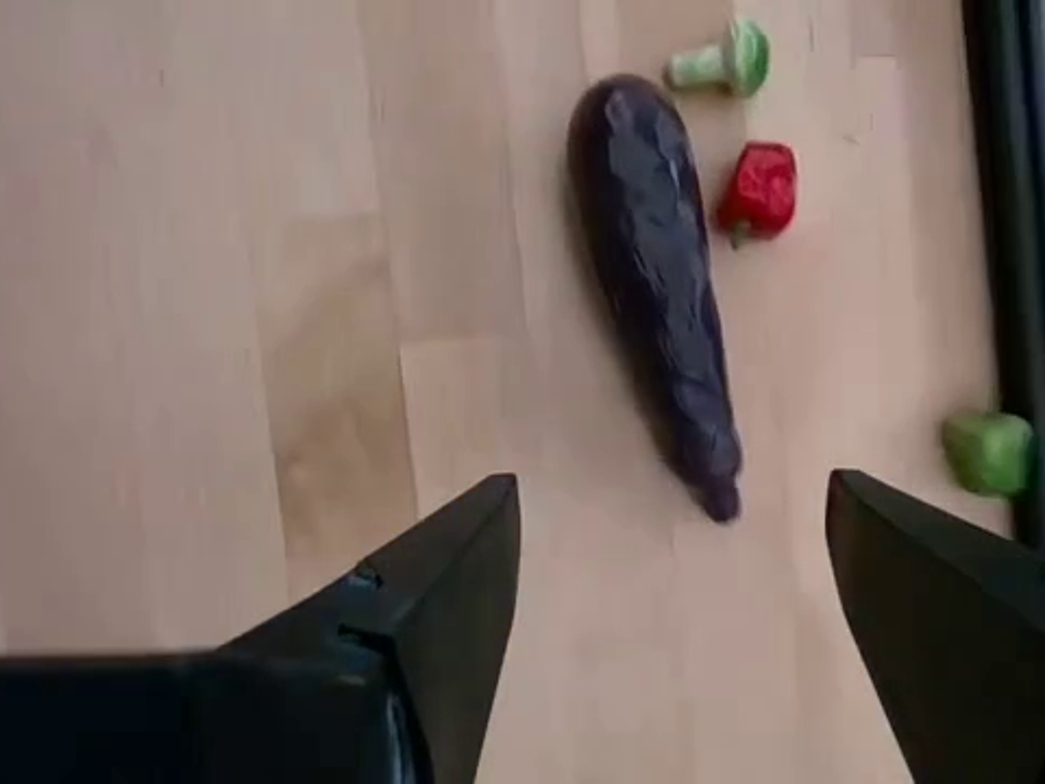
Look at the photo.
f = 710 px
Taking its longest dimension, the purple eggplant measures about 16.2 cm.
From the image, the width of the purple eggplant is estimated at 3.6 cm.
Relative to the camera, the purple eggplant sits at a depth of 23.5 cm.
